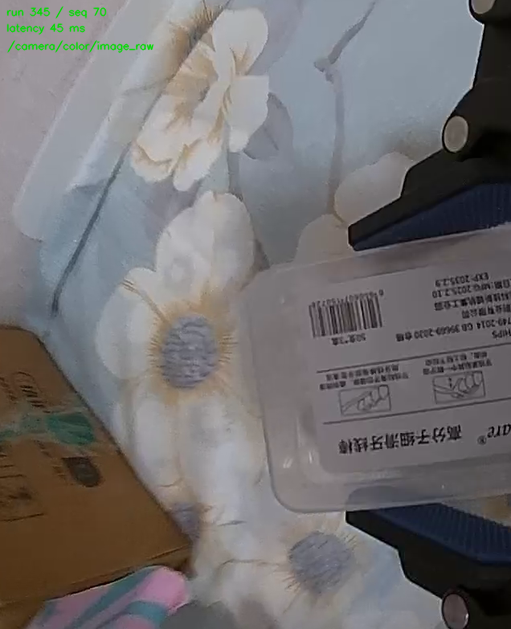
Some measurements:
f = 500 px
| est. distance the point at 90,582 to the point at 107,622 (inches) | 1.9 |
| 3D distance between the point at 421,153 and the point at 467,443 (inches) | 4.2 |
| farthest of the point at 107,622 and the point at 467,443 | point at 107,622 |
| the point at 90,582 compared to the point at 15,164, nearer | point at 90,582 |
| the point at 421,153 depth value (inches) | 6.1 |
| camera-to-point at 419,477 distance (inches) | 3.6 |
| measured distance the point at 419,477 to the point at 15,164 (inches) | 8.6 |
